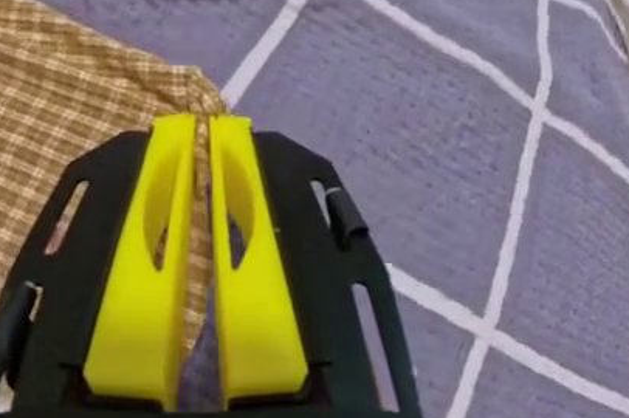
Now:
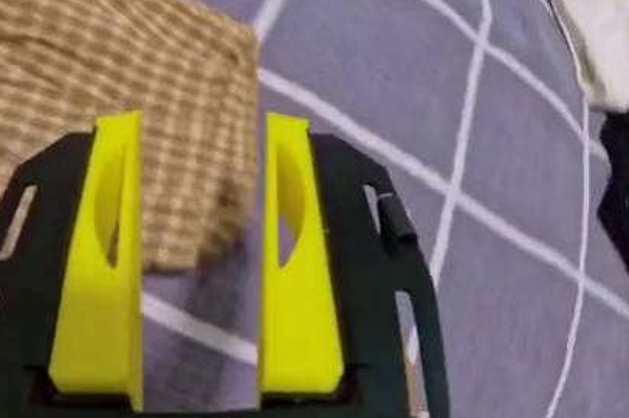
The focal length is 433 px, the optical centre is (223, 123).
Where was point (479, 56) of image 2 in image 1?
[536, 131]
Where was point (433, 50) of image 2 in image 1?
[469, 126]
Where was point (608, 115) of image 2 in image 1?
out of view
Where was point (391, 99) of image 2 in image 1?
[403, 200]
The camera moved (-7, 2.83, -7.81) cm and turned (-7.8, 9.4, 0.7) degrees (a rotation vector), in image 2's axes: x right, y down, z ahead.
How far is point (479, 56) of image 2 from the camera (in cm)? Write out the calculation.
In image 1: (536, 131)
Lens distortion: too large to triangulate
Depth by eye ≈ 38.1 cm
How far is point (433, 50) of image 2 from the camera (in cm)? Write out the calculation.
In image 1: (469, 126)
Lens distortion: too large to triangulate
Depth by eye ≈ 36.4 cm
